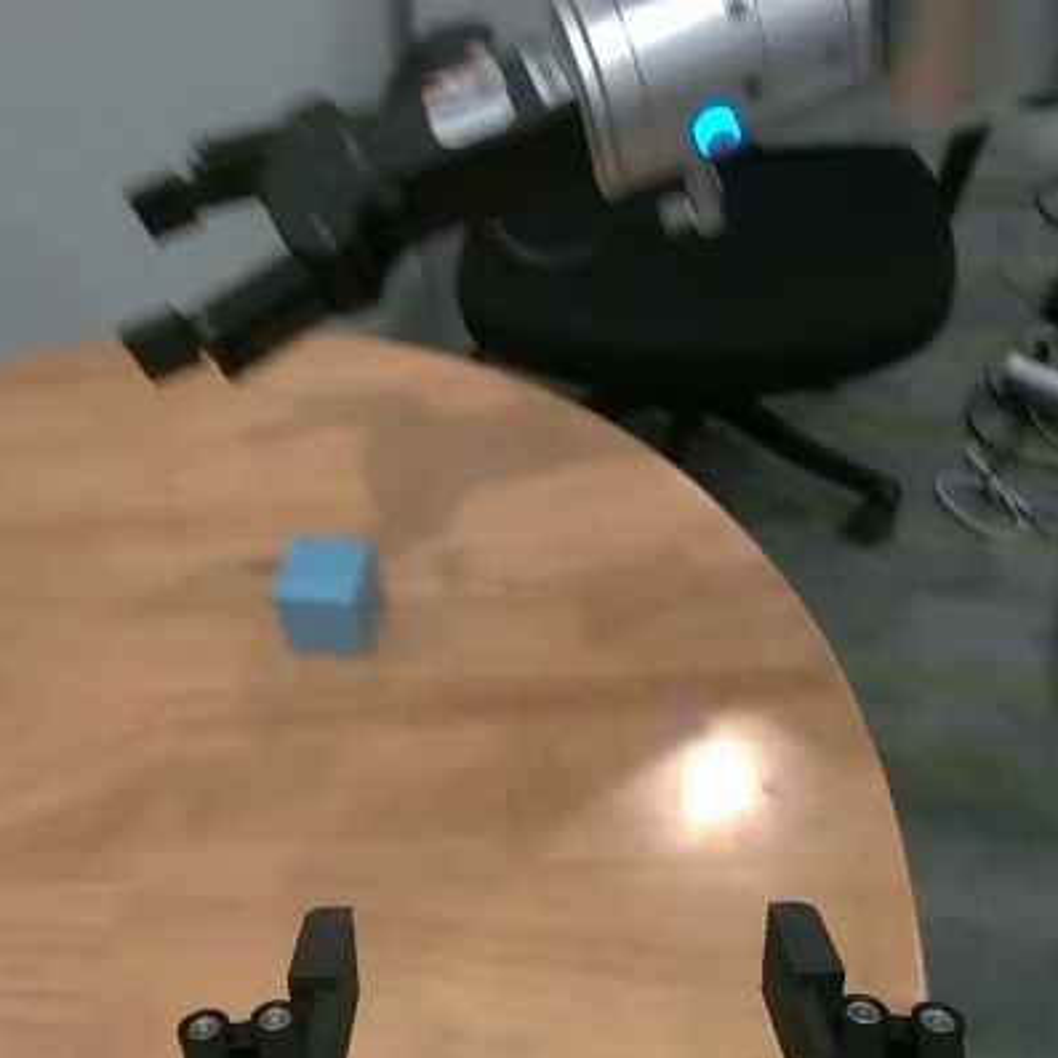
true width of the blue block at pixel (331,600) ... 4 centimetres
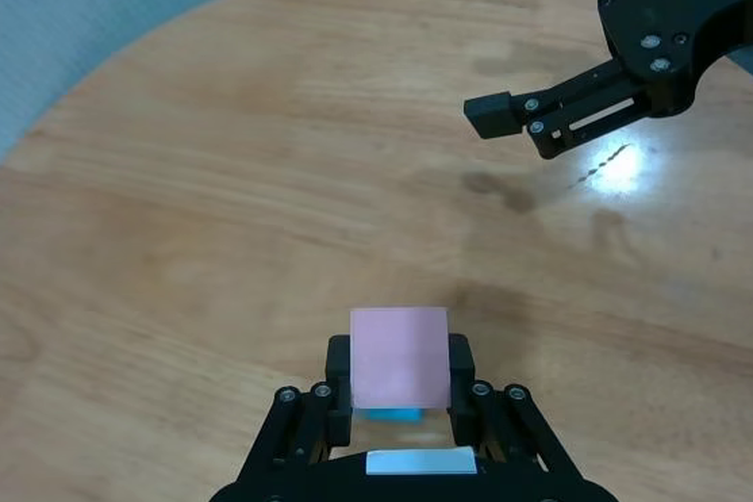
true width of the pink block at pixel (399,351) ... 3 centimetres
